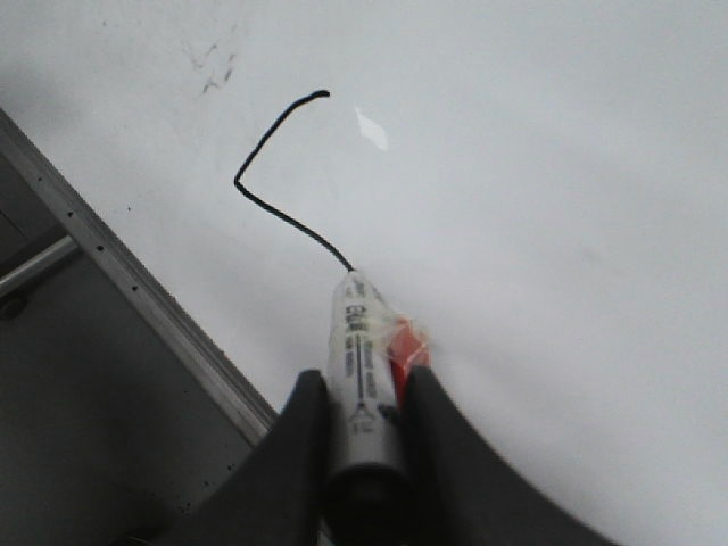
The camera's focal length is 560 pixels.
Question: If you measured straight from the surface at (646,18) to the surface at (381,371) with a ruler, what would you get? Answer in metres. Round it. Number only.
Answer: 0.13

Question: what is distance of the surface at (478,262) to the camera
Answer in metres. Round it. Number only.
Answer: 0.19

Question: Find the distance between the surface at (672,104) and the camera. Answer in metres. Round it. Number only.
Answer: 0.16

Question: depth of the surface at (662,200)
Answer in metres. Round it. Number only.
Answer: 0.16

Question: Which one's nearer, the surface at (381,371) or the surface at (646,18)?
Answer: surface at (381,371)

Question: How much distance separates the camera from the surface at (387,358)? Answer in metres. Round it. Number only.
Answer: 0.13

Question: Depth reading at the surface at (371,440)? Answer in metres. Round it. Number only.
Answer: 0.10

